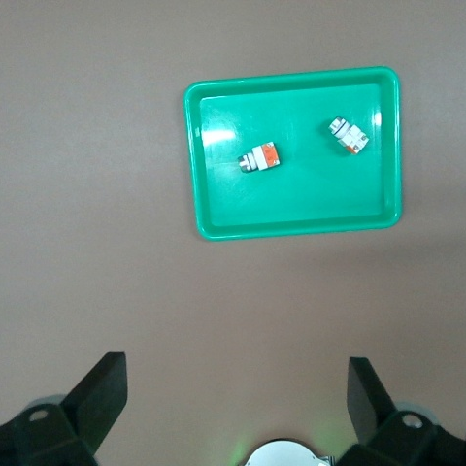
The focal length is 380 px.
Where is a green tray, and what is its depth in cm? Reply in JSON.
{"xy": [323, 189], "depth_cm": 63.1}
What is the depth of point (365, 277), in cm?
65.8
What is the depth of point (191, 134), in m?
0.595
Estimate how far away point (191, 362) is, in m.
0.691
